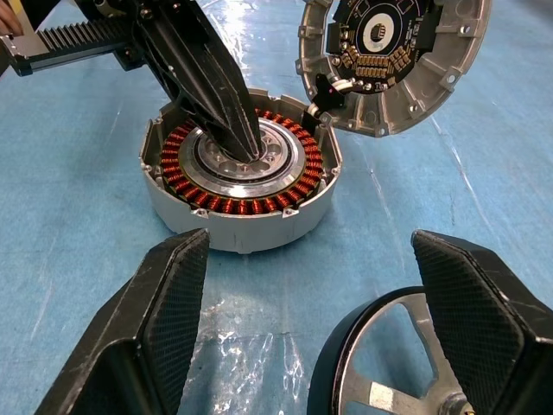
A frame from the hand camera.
which of point (115, 85) and point (289, 395) does the camera see from farther away
Point (115, 85)
Estimate depth: point (223, 275). Give it in cm. Roughly is fine.
Approximately 16 cm
Work out which of point (353, 219) and point (192, 396) is closer to the camera.
Point (192, 396)
